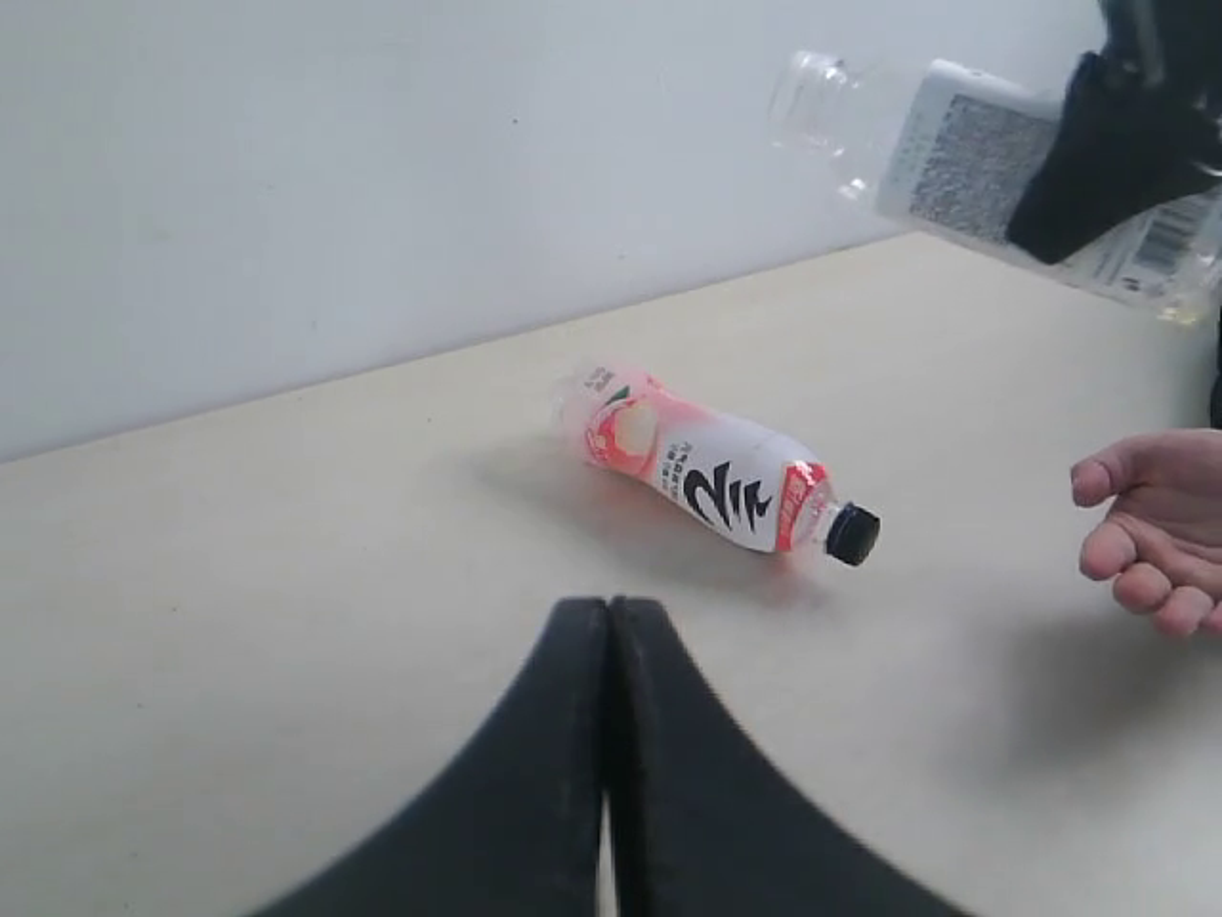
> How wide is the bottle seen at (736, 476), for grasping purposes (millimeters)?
approximately 61 mm
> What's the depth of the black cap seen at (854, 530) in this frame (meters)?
approximately 0.499 m
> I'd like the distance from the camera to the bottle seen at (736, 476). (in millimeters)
approximately 507 mm
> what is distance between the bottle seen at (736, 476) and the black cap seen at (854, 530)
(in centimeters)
approximately 6.8 cm
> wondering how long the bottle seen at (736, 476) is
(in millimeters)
approximately 207 mm
